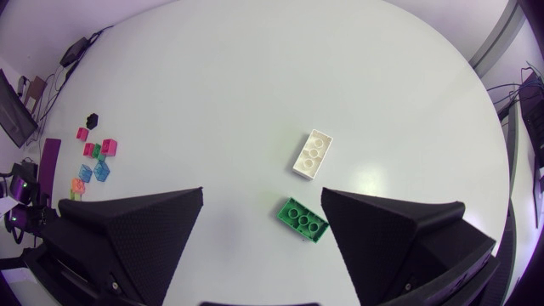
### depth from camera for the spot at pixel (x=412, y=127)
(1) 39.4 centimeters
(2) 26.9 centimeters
(2) 26.9 centimeters

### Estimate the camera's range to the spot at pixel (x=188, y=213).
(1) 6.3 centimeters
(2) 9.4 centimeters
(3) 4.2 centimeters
(2) 9.4 centimeters

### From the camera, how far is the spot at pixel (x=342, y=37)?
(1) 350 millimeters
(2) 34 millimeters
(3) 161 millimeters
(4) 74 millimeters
(1) 350 millimeters

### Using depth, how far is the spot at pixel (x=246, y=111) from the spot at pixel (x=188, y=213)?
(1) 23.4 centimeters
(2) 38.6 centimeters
(1) 23.4 centimeters

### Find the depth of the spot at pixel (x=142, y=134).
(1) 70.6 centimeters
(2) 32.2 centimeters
(2) 32.2 centimeters

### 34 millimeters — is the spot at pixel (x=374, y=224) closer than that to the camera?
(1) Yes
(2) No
(2) No

